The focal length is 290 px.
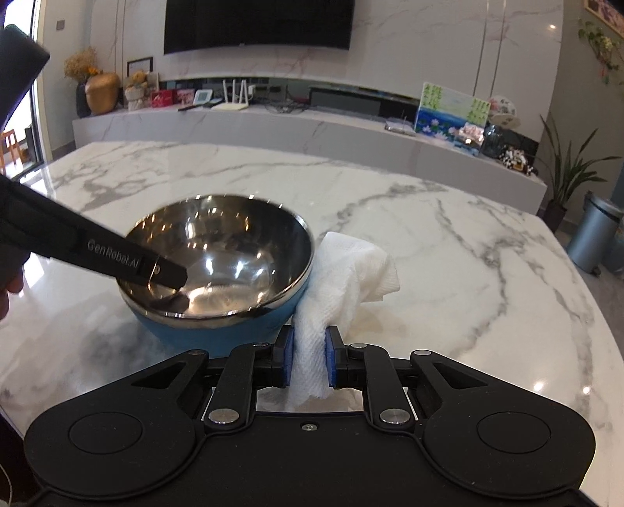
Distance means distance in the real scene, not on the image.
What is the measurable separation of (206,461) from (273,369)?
0.047 meters

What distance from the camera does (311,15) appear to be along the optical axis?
43.90 inches

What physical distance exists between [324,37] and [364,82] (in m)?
0.340

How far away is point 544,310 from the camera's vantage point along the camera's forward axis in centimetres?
25.5

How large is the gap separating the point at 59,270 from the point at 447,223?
0.500m

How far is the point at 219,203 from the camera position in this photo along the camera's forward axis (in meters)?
0.211

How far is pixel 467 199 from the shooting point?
1.543 ft

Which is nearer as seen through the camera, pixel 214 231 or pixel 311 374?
pixel 311 374

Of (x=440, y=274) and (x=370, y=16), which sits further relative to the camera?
(x=370, y=16)

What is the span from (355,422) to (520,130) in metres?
1.844

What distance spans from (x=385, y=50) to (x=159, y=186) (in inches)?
57.05

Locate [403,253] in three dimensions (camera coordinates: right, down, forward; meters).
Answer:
(0.103, -0.010, 0.312)

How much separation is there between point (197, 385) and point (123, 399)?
2.4cm

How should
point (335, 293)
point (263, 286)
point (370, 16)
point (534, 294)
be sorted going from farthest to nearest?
point (370, 16) → point (534, 294) → point (263, 286) → point (335, 293)

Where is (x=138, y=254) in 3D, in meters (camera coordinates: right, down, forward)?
(-0.096, -0.004, 0.143)

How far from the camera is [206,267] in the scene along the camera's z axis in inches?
8.14

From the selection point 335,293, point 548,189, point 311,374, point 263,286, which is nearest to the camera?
point 311,374

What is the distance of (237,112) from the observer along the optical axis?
138.2 centimetres

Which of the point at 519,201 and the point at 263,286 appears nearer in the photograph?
the point at 263,286

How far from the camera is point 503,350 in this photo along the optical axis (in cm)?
21.2

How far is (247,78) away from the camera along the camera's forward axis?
149.2cm

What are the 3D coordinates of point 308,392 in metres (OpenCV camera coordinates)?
(-0.001, 0.055, 0.117)

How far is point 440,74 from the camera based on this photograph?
3.985 ft
